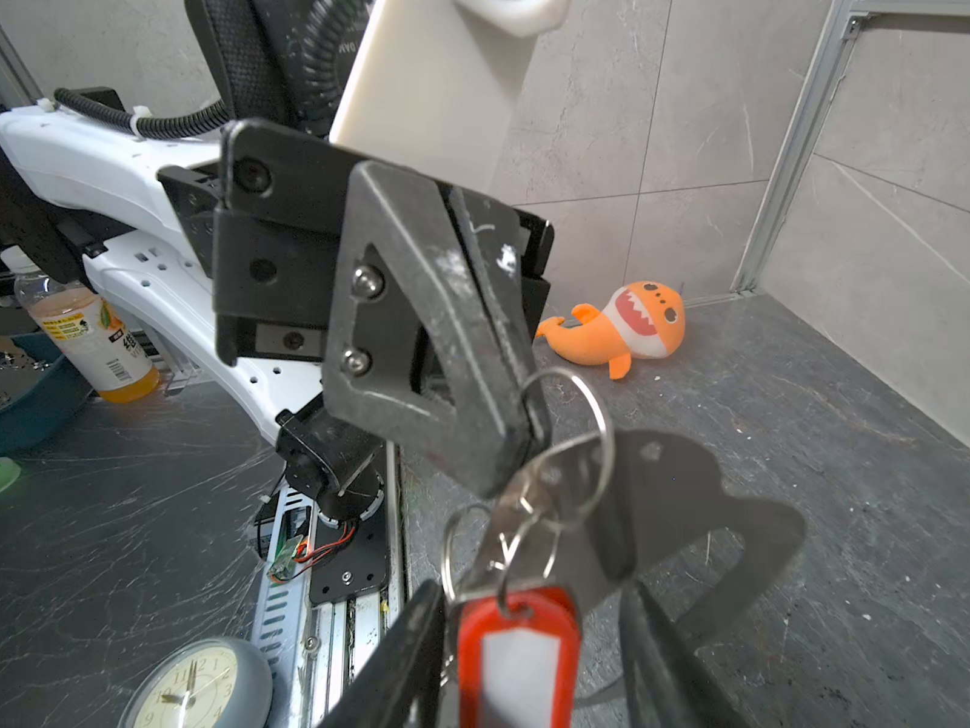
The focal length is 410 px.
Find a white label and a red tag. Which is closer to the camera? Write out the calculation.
White label: pixel (88, 332), depth ≈ 49.8 cm
Red tag: pixel (521, 653), depth ≈ 6.8 cm
Compare the depths: 6.8 < 49.8
Answer: red tag
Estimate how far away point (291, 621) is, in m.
0.369
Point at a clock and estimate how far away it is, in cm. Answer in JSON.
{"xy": [210, 688], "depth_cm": 29.4}
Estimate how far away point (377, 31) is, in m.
0.101
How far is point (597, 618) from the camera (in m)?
0.376
